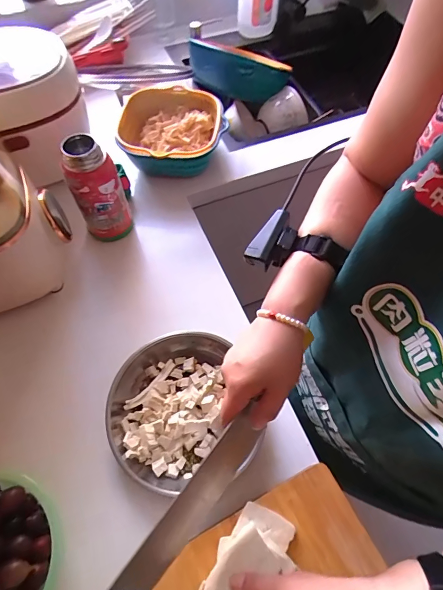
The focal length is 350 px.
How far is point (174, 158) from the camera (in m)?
0.699
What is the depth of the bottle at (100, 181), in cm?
59.1
